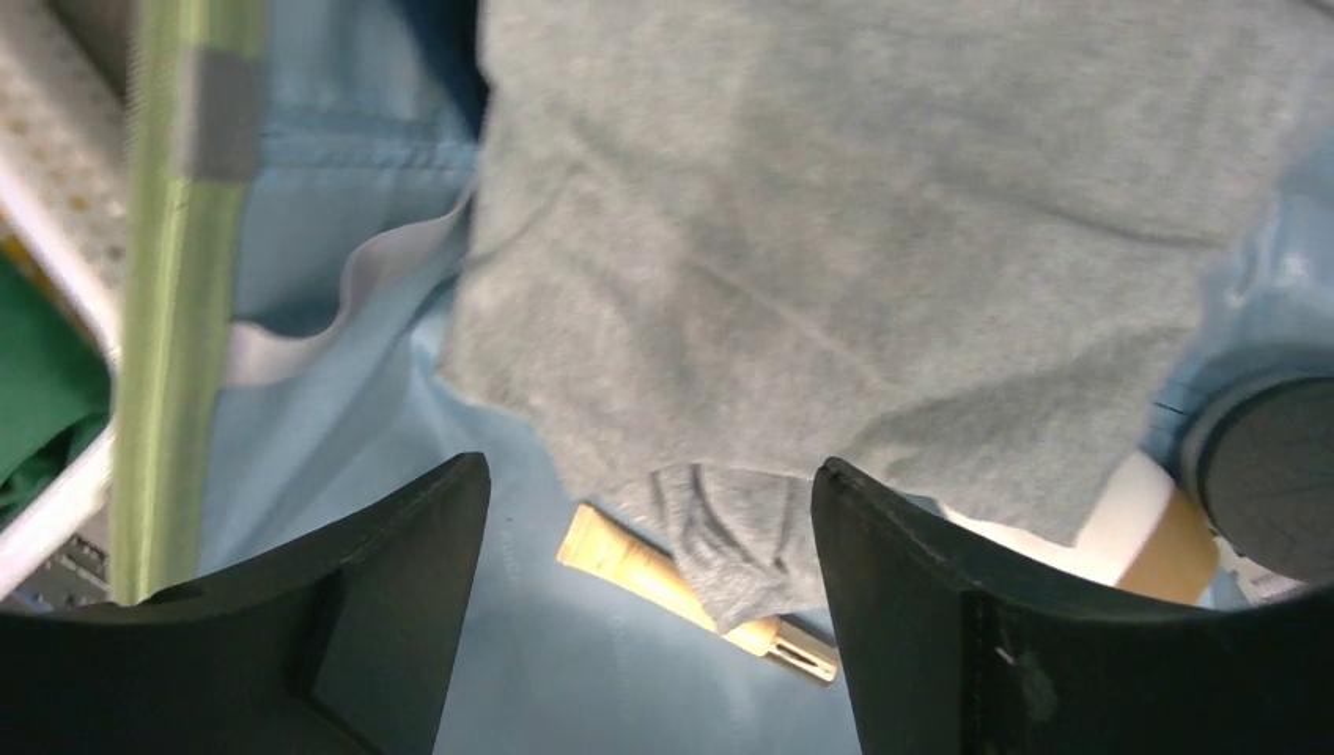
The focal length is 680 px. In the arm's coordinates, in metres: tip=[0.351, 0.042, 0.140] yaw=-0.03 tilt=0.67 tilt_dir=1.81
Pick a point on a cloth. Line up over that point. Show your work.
Cloth: at (52, 370)
Spot straight below the gripper: (696, 390)
Error right in the image ~ -0.203 m
Error up in the image ~ 0.007 m
Image right, in the arm's axes = (cos(yaw), sin(yaw)) = (cos(-0.03), sin(-0.03)) = (1.000, -0.030)
Image up, in the arm's axes = (-sin(yaw), cos(yaw)) = (0.030, 1.000)
Move = error right * image right + error up * image up = -0.203 * (1.000, -0.030) + 0.007 * (0.030, 1.000) = (-0.203, 0.013) m
New position = tip + move = (0.351, 0.042) + (-0.203, 0.013) = (0.148, 0.055) m
Length of the move = sqrt((-0.203)**2 + 0.013**2) = 0.203 m
Lined up to begin with (within 0.02 m)? 0.203 >= 0.02, so no
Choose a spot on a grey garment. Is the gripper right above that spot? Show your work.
Grey garment: at (859, 216)
Spot straight below the gripper: (696, 390)
Error right in the image ~ 0.045 m
Error up in the image ~ 0.053 m
Image right, in the arm's axes = (cos(yaw), sin(yaw)) = (cos(-0.03), sin(-0.03)) = (1.000, -0.030)
Image up, in the arm's axes = (-sin(yaw), cos(yaw)) = (0.030, 1.000)
Move = error right * image right + error up * image up = 0.045 * (1.000, -0.030) + 0.053 * (0.030, 1.000) = (0.047, 0.052) m
New position = tip + move = (0.351, 0.042) + (0.047, 0.052) = (0.398, 0.094) m
Length of the move = sqrt(0.047**2 + 0.052**2) = 0.070 m
Lined up (within 0.02 m)? 0.070 >= 0.02, so no
